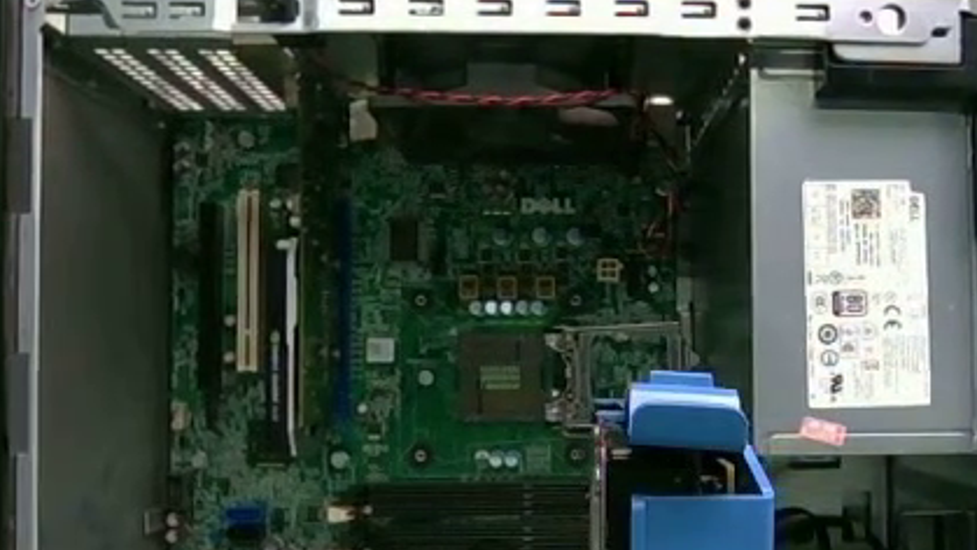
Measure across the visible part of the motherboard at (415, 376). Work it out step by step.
Real size ~ 22.0 cm
Opposite edges: (173, 373), (632, 379)
Size in the image = sqrt((632 - 173)**2 + (379 - 373)**2) = 459 px
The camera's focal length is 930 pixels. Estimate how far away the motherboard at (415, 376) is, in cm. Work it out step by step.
Depth = focal length * real size / size in the image = 930 * 22.0 / 459 = 44.6 cm
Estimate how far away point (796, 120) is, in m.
0.316
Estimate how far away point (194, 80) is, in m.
0.386
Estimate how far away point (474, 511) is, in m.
0.440
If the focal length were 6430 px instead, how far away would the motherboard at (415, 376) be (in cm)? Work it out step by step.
Depth = focal length * real size / size in the image = 6430 * 22.0 / 459 = 308.2 cm
